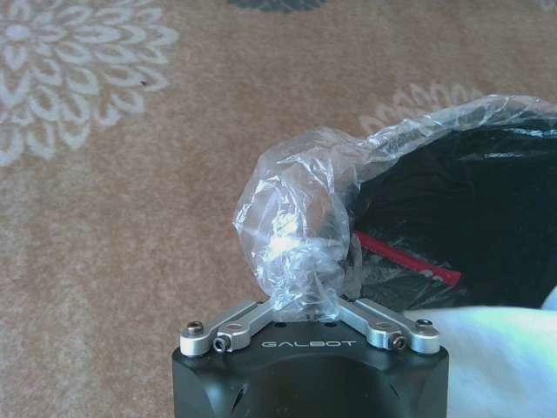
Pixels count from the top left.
viewer distance to the point at [64, 102] = 0.486 m
the point at [164, 340] distance from lens = 0.405 m
farthest of the point at [152, 391] and the point at [201, 114] = the point at [201, 114]
depth of the point at [137, 330] = 0.403 m
depth at the point at [208, 165] = 0.495 m
camera depth of the point at [111, 302] = 0.408 m
the point at [152, 391] / the point at [137, 330] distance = 0.070 m
